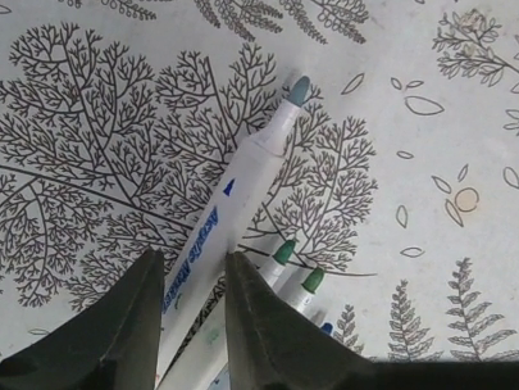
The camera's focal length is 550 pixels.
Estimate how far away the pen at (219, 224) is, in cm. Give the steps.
Actual size ≈ 1.3 cm
Edge pixels: (201, 214), (241, 237)
Apparent size = √((241 - 201)² + (237 - 214)²) = 46 px
Distance from the camera = focal length × actual size / apparent size = 550 × 1.3 / 46 = 15.5 cm
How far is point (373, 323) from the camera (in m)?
0.169
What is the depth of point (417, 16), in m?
0.141
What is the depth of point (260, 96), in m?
0.144
